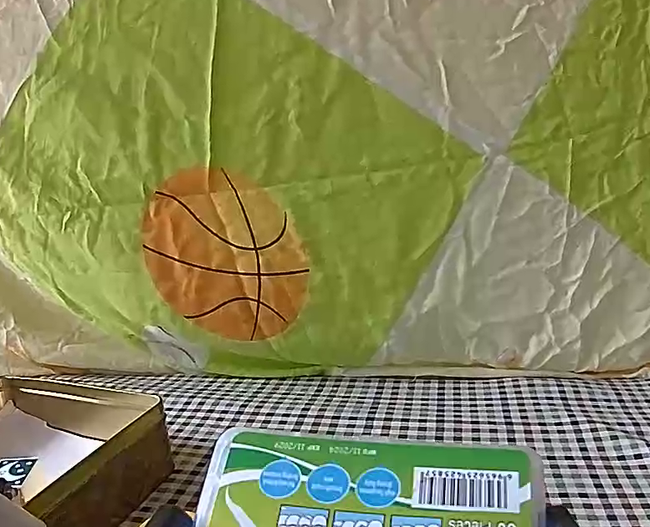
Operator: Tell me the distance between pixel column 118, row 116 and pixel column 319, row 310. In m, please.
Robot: 0.262
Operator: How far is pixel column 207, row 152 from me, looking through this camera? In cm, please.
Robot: 43.9
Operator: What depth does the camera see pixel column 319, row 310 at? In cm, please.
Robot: 45.0
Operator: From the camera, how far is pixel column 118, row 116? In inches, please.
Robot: 17.3
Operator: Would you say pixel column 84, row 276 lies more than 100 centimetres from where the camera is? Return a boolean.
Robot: False
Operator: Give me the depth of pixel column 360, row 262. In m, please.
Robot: 0.442
